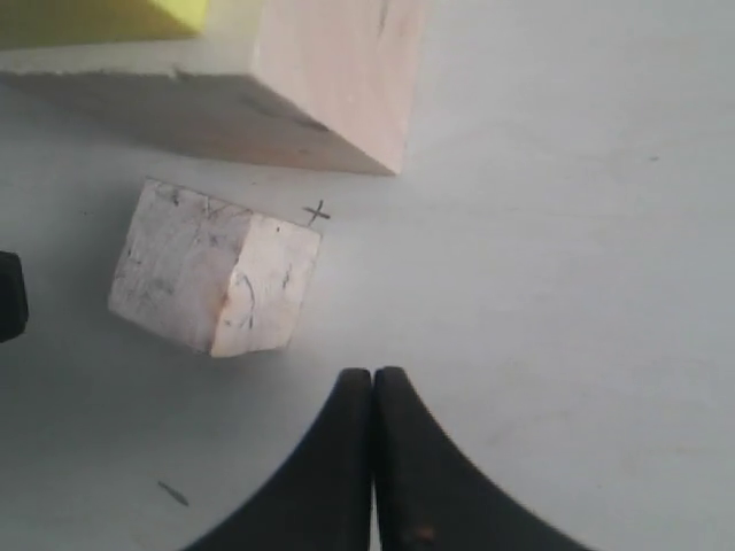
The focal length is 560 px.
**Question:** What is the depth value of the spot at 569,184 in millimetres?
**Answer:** Measured from the camera, the spot at 569,184 is 154 millimeters away.

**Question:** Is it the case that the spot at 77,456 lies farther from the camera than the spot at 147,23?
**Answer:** yes

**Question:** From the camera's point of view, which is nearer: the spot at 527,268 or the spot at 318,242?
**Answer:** Comparing the spot at 527,268 and the spot at 318,242, the smaller distance from the camera belongs to the spot at 527,268.

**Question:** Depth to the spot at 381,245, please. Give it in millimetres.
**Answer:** In this image, the depth of the spot at 381,245 is roughly 173 millimeters.

